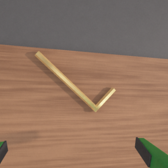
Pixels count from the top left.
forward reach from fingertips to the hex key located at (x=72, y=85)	26 millimetres
